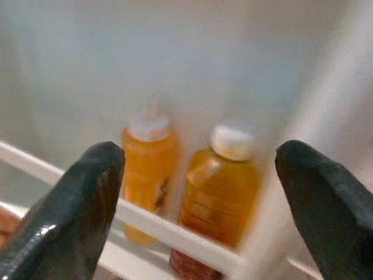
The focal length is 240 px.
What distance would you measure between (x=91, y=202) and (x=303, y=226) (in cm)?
6.9

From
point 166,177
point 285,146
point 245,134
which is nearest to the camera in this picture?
point 285,146

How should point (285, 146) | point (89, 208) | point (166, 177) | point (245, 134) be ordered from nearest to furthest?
point (89, 208) < point (285, 146) < point (245, 134) < point (166, 177)

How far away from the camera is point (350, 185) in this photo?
6.4cm

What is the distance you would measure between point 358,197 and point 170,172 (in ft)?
0.682

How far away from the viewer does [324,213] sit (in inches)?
2.68

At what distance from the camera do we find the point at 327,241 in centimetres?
6.8

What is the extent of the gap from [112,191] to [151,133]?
151 mm

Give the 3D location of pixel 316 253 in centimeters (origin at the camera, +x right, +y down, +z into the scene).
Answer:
(4.1, 3.6, 7.4)

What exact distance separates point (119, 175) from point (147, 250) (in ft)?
0.744

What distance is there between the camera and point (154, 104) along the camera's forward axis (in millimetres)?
228

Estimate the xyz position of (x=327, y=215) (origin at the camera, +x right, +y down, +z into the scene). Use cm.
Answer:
(4.1, 2.2, 6.7)

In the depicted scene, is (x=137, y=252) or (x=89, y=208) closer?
(x=89, y=208)

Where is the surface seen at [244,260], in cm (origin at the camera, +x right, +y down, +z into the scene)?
(4.2, 8.8, 16.9)

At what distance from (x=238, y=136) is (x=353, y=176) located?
0.110 meters

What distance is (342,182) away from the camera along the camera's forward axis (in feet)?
0.214

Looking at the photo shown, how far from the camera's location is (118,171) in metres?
0.086

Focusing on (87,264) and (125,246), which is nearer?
(87,264)

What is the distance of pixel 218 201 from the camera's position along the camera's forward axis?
0.192m

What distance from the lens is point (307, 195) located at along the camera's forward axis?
0.075 m

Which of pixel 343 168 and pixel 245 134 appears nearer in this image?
pixel 343 168

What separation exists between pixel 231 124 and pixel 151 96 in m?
0.085

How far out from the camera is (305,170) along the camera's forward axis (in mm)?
76
